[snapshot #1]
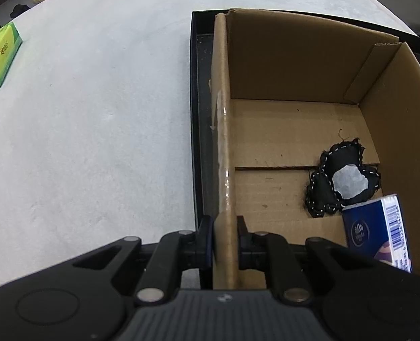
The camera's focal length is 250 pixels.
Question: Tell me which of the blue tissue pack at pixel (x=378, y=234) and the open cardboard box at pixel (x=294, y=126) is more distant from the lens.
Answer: The open cardboard box

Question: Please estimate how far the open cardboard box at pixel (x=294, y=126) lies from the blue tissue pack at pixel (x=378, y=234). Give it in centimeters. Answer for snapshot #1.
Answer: 11.7 centimetres

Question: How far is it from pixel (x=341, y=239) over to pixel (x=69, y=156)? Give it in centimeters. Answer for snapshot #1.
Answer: 25.6 centimetres

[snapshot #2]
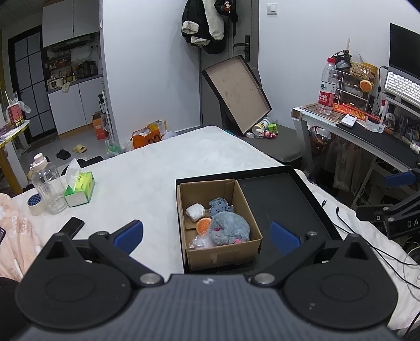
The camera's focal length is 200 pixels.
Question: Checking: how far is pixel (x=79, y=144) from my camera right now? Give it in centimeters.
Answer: 202.2 centimetres

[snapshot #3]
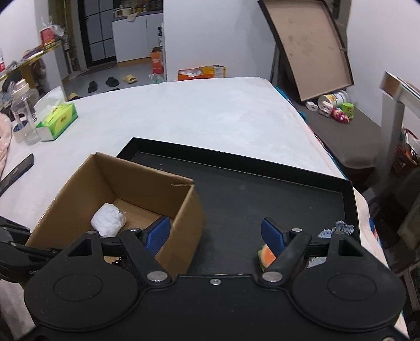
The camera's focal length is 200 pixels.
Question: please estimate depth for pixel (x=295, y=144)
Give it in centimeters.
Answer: 40.6 centimetres

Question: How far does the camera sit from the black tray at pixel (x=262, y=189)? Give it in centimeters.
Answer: 31.4 centimetres

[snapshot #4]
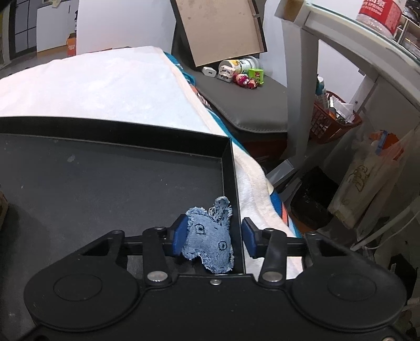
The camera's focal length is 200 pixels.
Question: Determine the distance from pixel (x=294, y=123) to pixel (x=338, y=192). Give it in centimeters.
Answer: 23.2 centimetres

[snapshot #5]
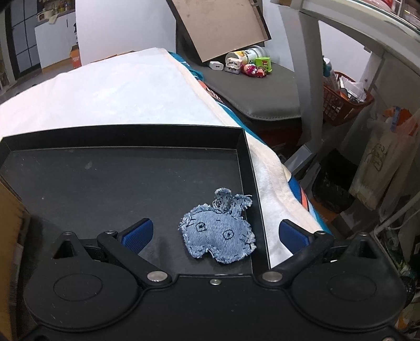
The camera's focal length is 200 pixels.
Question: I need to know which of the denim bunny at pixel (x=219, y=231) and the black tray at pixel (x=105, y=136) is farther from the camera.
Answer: The black tray

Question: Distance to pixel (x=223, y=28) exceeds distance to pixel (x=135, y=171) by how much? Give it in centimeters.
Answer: 32.6 centimetres

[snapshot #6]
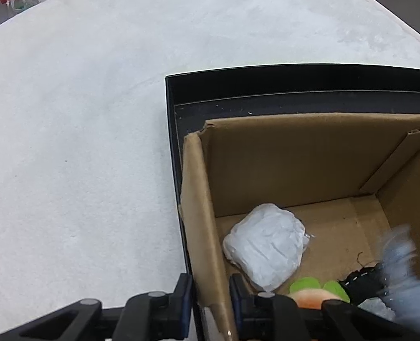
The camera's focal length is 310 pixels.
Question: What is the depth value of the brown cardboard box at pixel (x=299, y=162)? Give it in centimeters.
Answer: 15.9 centimetres

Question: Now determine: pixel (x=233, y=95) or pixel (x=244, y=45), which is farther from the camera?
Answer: Pixel (x=244, y=45)

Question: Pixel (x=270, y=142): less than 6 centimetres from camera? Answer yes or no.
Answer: No

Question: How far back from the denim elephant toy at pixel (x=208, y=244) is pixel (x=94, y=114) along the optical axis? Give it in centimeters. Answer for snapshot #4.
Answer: 12.3 centimetres

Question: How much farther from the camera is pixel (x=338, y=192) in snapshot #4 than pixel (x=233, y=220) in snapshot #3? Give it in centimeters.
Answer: 16.9 centimetres

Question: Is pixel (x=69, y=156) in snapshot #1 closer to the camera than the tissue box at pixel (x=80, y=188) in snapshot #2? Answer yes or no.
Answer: Yes

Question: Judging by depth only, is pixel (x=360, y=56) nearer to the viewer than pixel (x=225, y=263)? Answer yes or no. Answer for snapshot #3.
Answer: No

